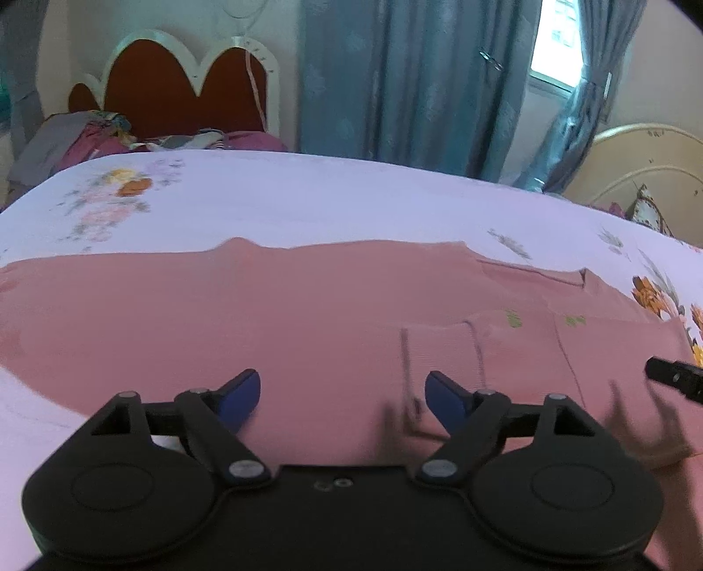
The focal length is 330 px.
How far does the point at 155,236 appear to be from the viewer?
321 millimetres

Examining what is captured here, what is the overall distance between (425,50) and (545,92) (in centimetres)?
54.8

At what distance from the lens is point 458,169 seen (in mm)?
1206

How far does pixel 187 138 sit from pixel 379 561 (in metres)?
1.523

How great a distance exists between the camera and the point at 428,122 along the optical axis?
111.3 centimetres

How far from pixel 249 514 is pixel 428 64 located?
52.10 inches

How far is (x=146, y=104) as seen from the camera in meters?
1.183

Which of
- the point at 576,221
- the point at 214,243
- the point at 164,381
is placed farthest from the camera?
the point at 576,221

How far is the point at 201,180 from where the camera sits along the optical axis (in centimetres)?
42.1

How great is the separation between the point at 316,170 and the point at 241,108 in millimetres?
1059

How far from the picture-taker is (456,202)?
41.8cm

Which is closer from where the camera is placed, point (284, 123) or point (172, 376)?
point (172, 376)

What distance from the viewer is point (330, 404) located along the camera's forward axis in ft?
0.637

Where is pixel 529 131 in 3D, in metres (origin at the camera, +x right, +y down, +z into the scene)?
(0.787, -0.710, 1.099)

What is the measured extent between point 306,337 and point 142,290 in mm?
160

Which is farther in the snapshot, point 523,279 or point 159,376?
point 523,279

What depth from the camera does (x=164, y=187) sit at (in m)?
0.406

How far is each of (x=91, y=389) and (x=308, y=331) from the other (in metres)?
0.172

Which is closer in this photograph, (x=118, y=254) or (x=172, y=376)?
(x=172, y=376)

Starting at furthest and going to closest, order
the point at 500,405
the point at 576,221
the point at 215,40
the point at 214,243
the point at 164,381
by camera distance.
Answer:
the point at 215,40 → the point at 576,221 → the point at 214,243 → the point at 164,381 → the point at 500,405

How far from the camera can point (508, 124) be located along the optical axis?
99.7cm

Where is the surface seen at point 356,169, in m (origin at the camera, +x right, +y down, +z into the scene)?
(0.018, -0.193, 0.468)

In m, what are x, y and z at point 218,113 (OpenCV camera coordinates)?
(-0.567, -0.824, 1.221)
